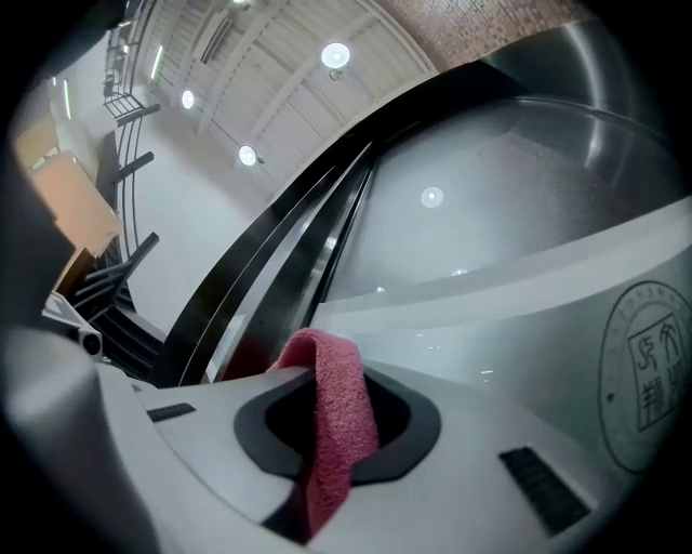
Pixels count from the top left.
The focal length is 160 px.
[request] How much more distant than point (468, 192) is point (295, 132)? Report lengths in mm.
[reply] Approx. 2977 millimetres.
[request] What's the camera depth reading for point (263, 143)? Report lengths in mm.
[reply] Approx. 3419 millimetres.
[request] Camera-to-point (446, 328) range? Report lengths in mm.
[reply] Approx. 130 millimetres.
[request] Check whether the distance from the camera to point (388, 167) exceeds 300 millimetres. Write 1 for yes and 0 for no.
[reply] 1
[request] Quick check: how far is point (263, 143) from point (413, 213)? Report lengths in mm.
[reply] Approx. 5317 millimetres.
